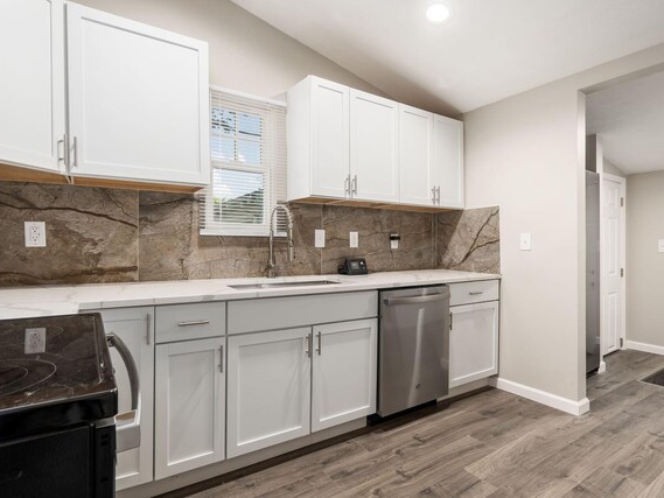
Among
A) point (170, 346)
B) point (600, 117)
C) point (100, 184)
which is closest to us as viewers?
point (170, 346)

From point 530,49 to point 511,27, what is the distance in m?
0.24

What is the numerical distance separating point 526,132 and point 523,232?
751 mm

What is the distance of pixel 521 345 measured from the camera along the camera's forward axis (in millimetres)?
2881

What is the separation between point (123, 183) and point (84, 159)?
0.24 metres

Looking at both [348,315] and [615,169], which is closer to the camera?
[348,315]

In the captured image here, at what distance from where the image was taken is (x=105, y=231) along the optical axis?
2.13 meters

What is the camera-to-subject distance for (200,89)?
208cm

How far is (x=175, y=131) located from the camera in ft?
6.61

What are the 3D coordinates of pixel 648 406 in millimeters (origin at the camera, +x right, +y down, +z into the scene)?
(2277, 1133, 2688)

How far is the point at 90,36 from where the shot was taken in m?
1.78

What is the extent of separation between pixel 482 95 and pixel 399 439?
2588mm

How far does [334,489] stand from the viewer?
179cm

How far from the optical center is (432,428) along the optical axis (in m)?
2.36

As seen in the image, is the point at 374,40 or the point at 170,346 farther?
the point at 374,40

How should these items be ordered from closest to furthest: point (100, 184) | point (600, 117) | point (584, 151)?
point (100, 184), point (584, 151), point (600, 117)

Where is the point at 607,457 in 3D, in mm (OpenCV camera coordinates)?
(1492, 1130, 2026)

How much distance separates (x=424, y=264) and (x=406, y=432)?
1.59m

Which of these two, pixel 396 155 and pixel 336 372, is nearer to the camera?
pixel 336 372

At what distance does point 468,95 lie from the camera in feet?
9.94

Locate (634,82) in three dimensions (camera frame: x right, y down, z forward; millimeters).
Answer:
(2089, -1153, 2582)

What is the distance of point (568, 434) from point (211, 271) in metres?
2.42

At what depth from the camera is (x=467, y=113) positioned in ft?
10.7
